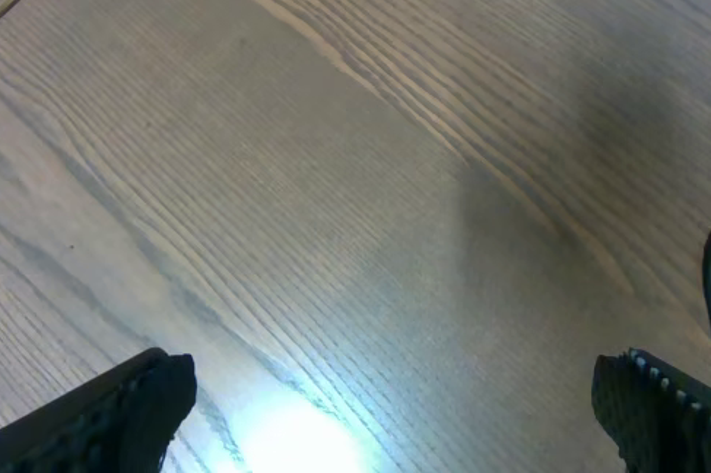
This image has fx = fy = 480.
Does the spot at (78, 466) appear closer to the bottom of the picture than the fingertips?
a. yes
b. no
a
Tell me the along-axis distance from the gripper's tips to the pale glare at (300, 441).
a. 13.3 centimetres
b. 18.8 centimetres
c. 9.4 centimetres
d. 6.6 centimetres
a
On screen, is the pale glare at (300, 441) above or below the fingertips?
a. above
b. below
b
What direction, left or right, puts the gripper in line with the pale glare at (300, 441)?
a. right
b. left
b
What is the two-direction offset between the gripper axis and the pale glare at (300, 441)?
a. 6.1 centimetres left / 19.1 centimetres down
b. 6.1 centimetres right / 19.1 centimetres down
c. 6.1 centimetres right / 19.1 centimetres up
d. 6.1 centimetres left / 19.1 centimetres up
a
